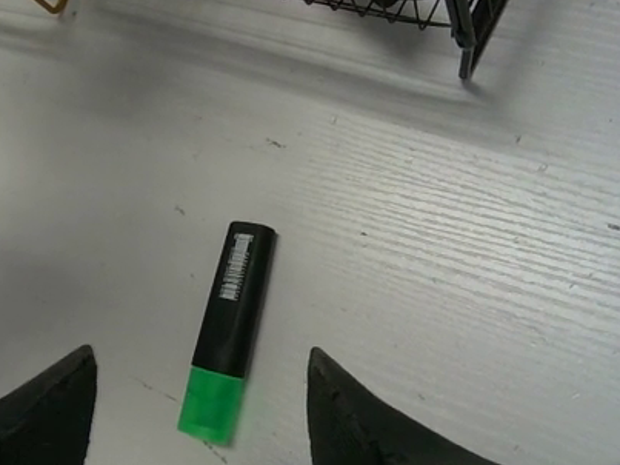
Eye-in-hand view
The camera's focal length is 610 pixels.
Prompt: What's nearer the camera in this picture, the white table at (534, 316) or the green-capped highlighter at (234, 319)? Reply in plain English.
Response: The white table is nearer the lens.

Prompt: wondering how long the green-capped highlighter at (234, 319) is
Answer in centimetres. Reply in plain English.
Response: Best guess, 10.5 cm.

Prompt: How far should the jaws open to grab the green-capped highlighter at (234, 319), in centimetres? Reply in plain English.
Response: Roughly 2.6 cm.

